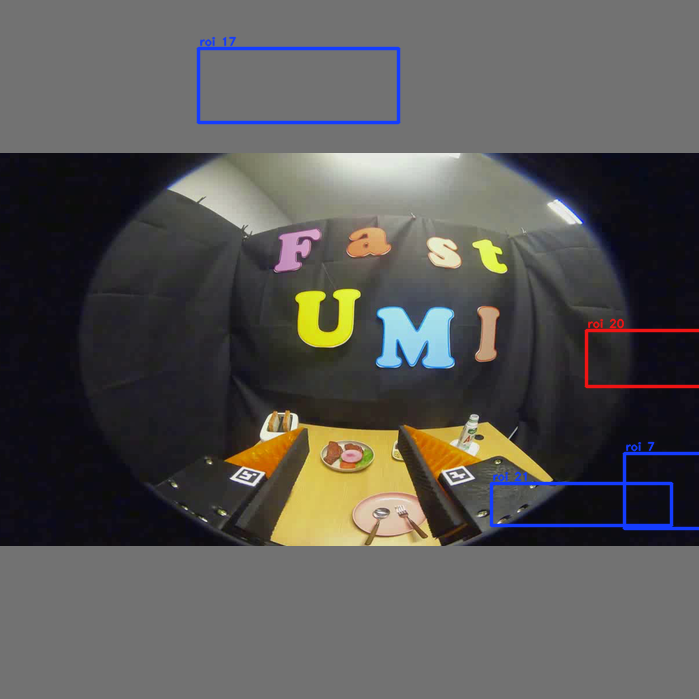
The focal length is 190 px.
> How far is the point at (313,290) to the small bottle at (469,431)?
Around 37.1 inches
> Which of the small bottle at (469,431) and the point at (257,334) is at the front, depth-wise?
The small bottle at (469,431)
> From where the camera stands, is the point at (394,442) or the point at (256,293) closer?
The point at (394,442)
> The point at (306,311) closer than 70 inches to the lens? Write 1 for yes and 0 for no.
1
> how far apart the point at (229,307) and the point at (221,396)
Around 20.5 inches
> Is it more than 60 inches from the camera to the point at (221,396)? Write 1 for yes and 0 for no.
0
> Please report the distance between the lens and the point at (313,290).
Around 31.9 inches
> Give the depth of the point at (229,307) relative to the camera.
Around 32.4 inches
